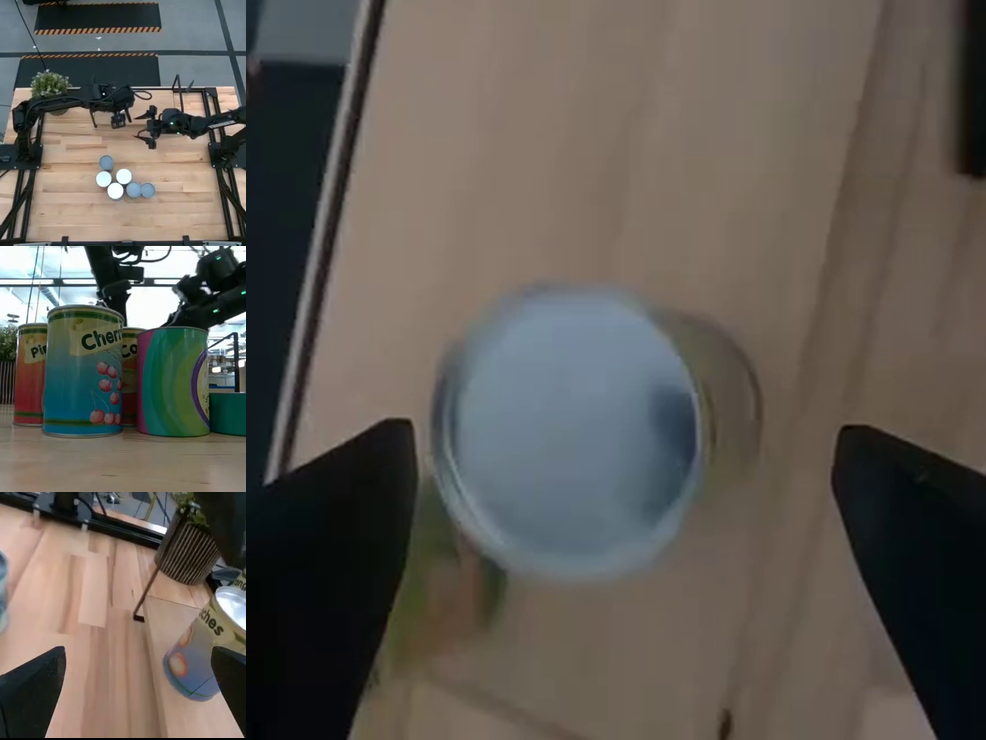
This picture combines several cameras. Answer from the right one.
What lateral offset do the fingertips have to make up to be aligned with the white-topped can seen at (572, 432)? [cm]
1.1 centimetres left
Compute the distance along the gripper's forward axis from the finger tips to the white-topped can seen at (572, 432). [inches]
around 2.1 inches
